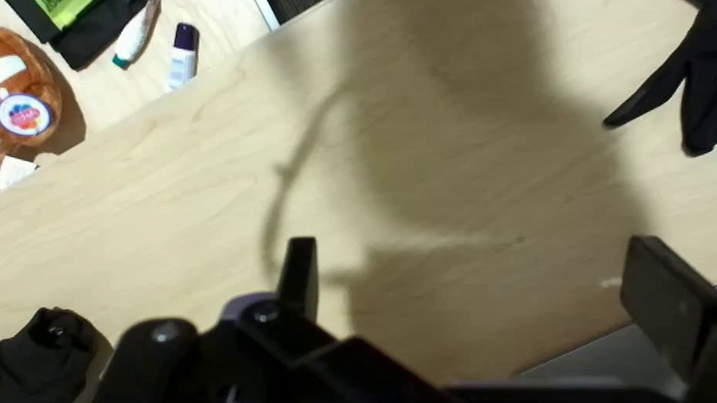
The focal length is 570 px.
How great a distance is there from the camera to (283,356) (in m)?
0.101

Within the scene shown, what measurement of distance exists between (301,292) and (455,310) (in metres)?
0.380

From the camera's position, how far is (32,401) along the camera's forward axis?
45.8 cm

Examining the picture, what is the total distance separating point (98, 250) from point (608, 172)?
0.420 meters

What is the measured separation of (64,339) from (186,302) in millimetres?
100

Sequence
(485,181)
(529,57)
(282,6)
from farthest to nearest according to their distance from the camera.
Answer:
1. (282,6)
2. (485,181)
3. (529,57)

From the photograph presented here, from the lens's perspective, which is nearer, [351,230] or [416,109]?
[416,109]

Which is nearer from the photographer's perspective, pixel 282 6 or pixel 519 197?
pixel 519 197

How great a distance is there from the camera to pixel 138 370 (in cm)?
9.7

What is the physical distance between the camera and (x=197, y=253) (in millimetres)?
477

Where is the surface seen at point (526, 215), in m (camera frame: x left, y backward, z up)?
(-0.136, -0.459, -0.011)

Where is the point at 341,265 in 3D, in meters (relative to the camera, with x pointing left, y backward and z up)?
(0.014, -0.478, -0.054)

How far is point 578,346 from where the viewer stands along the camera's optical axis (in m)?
0.490

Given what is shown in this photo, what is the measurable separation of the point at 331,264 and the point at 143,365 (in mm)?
381

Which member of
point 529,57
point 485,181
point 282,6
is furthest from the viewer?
point 282,6

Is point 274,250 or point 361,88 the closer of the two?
point 361,88

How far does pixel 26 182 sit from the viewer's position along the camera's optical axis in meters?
0.463

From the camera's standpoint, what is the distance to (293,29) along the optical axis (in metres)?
0.422

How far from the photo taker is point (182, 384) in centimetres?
9.8

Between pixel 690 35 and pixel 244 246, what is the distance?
1.234ft

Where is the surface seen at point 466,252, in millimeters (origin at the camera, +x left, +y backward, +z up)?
(-90, -471, -43)

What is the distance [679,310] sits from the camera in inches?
5.22

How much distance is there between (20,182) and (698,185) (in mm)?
542
